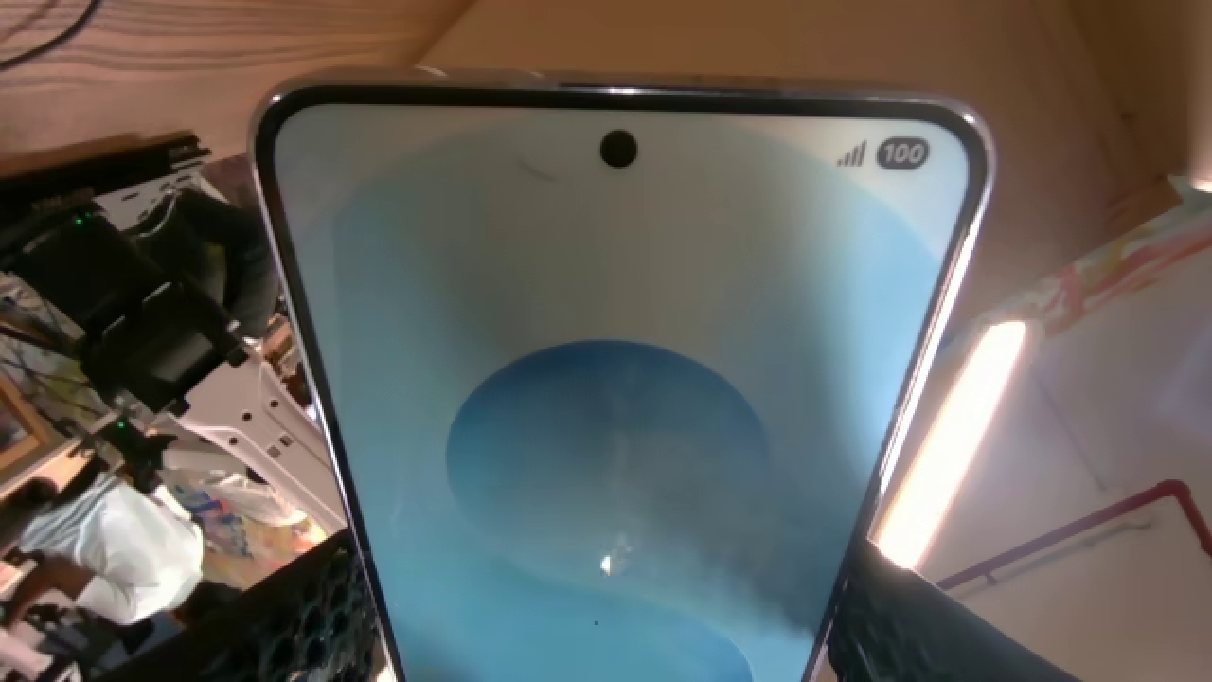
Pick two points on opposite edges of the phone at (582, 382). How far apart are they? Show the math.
Physical size: about 7.2 cm
Edge pixels: (313, 382), (919, 382)
Size in pixels = 919 - 313 = 606 px
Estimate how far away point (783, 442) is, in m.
0.08
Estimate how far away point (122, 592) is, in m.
1.91
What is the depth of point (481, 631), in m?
0.10
